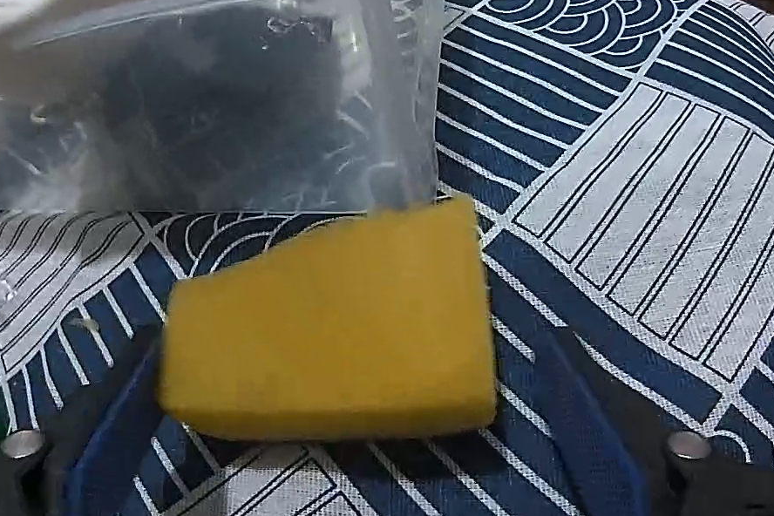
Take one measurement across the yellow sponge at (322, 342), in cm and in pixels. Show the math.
True size ≈ 4.4 cm
Edges: (305, 231), (338, 441)
Size in pixels = √((338 − 305)² + (441 − 231)²) = 213 px
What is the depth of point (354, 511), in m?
0.101
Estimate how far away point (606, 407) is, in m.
0.080
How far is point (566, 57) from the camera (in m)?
0.170
